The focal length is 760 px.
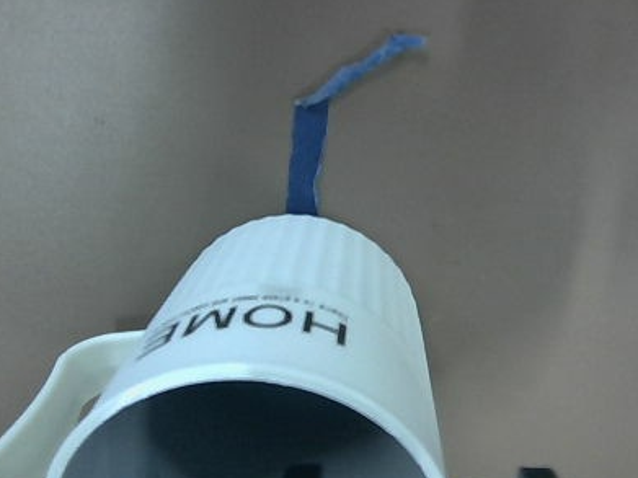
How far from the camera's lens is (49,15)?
0.706 ft

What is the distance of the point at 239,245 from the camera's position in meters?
0.21

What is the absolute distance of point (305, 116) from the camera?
0.721 ft

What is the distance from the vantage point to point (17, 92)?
0.734 feet

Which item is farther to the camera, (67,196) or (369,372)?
(67,196)

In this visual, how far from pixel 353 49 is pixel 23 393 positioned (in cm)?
15.9

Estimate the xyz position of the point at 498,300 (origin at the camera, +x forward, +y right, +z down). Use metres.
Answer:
(0.236, 0.057, 0.020)

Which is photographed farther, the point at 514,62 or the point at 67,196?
the point at 67,196

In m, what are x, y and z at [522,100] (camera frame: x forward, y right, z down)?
(0.213, 0.058, -0.040)

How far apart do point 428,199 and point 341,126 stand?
1.34 inches

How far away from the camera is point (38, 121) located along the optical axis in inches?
8.91

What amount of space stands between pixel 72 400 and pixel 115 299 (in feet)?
0.14

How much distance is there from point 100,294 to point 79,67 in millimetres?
71

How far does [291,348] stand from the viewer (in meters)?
0.15

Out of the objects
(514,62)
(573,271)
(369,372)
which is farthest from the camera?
(573,271)

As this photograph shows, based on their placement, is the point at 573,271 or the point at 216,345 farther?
the point at 573,271

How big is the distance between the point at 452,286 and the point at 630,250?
55 millimetres

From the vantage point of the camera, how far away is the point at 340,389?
14.0cm

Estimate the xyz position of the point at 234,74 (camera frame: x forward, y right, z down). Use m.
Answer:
(0.217, -0.024, -0.047)

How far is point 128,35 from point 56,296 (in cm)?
8.7

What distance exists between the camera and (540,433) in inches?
9.92

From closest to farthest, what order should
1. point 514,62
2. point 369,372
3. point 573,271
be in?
point 369,372
point 514,62
point 573,271

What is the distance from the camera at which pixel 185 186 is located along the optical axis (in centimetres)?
23.0
